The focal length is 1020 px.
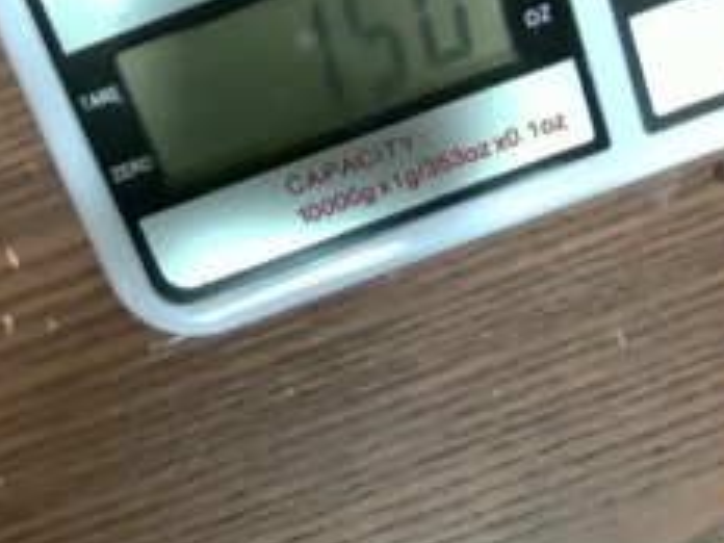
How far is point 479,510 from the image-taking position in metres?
0.172

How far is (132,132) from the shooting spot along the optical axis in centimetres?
13.8

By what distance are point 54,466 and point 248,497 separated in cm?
3.2

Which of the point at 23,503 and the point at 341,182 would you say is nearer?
the point at 341,182

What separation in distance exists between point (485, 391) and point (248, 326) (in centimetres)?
4.0

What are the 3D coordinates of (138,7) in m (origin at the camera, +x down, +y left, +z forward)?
(-0.035, 0.030, 0.133)

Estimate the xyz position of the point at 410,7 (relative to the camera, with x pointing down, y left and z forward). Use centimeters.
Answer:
(-3.6, -0.6, 13.7)

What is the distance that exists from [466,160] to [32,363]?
76mm

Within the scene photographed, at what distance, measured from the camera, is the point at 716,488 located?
17.4 centimetres

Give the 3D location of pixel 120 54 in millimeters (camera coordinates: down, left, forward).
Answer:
(-29, 33, 134)

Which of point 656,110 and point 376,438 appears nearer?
point 656,110

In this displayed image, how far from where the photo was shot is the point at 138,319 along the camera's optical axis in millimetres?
162

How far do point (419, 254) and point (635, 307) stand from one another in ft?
0.136

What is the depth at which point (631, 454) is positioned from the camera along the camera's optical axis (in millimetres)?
172

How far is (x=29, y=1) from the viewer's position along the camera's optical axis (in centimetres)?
13.1

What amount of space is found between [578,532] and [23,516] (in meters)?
0.093

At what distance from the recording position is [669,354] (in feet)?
0.554

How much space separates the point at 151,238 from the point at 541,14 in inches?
2.46

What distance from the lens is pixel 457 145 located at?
14.3 cm

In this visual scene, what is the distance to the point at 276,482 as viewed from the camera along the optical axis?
0.169 meters

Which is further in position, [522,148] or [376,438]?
[376,438]
